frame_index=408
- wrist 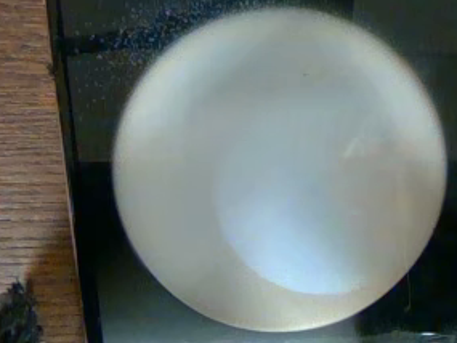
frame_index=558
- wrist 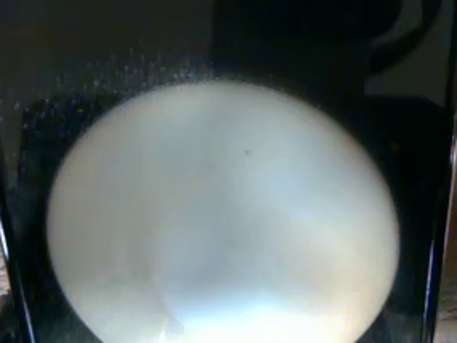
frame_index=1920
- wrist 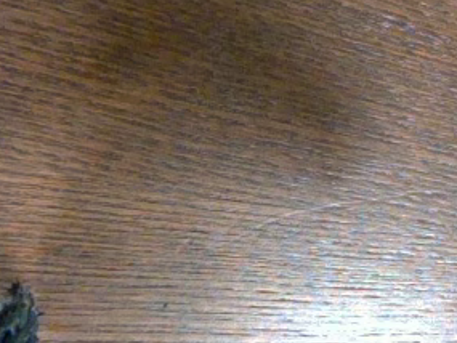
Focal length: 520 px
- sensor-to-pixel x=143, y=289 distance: 4 inches
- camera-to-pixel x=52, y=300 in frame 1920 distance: 4 inches
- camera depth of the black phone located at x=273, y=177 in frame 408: 3 inches
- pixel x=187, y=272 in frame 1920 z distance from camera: 4 inches
